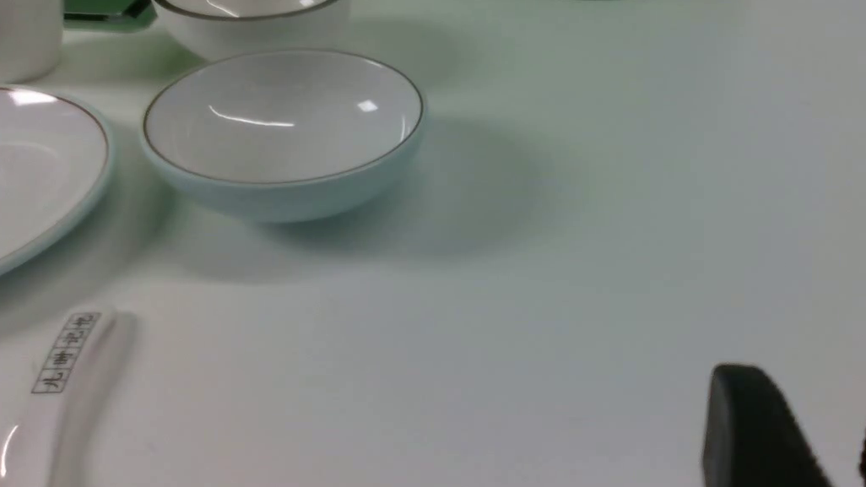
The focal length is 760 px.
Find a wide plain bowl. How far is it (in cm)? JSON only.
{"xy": [284, 130], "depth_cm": 43.4}
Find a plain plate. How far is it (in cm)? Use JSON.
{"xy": [30, 171], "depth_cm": 37.2}
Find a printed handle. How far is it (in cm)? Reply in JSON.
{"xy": [48, 400], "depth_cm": 26.8}
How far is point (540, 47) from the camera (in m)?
0.54
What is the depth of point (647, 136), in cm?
44.7
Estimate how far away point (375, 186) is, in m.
0.35
